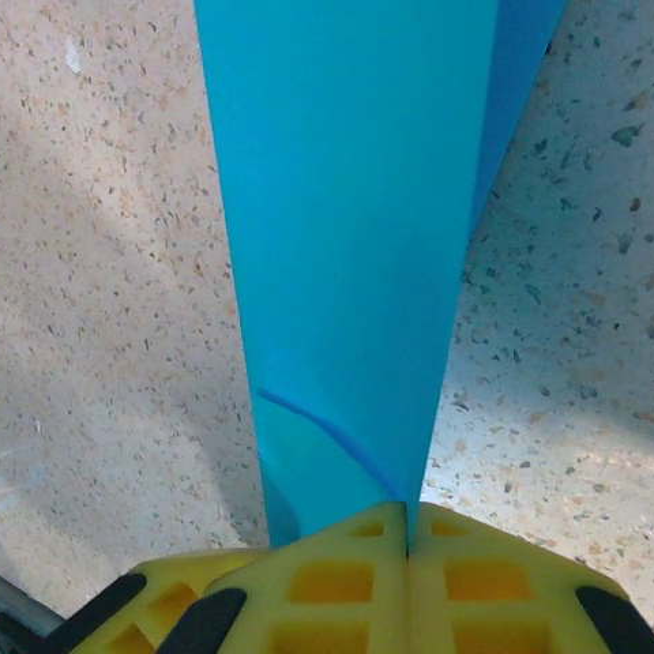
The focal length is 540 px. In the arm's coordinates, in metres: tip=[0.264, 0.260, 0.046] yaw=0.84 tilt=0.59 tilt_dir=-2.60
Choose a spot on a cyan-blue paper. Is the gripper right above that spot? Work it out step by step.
Cyan-blue paper: pixel (359, 153)
Spot straight below the gripper: (495, 443)
Error right in the image ≈ -0.026 m
Error up in the image ≈ 0.063 m
Image right, in the arm's axes = (cos(yaw), sin(yaw)) = (cos(0.84), sin(0.84)) = (0.667, 0.745)
Image up, in the arm's axes = (-sin(yaw), cos(yaw)) = (-0.745, 0.667)
Move = error right * image right + error up * image up = -0.026 * (0.667, 0.745) + 0.063 * (-0.745, 0.667) = (-0.064, 0.023) m
Target = tip + move = (0.264, 0.260) + (-0.064, 0.023) = (0.200, 0.283) m
Distance to move = sqrt((-0.064)^2 + 0.023^2) = 0.068 m
Lined up (within 0.02 m)? 0.068 >= 0.02, so no
